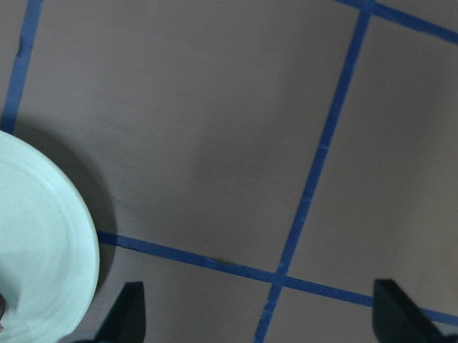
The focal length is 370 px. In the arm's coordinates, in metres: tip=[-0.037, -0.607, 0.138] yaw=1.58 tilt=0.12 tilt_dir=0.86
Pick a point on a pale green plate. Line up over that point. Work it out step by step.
Pale green plate: at (31, 238)
Going straight down, the gripper lands at: (227, 195)
Error right in the picture ≈ -0.150 m
Error up in the picture ≈ -0.028 m
Picture right, in the arm's axes = (cos(yaw), sin(yaw)) = (cos(1.58), sin(1.58)) = (-0.009, 1.000)
Picture up, in the arm's axes = (-sin(yaw), cos(yaw)) = (-1.000, -0.009)
Move = error right × picture right + error up × picture up = -0.150 × (-0.009, 1.000) + (-0.028) × (-1.000, -0.009) = (0.029, -0.150) m
Goal = tip + move = (-0.037, -0.607) + (0.029, -0.150) = (-0.008, -0.757) m
Length of the move = √(0.029² + (-0.150)²) = 0.153 m
Lined up before moving (within 0.02 m)? 0.153 ≥ 0.02, so no
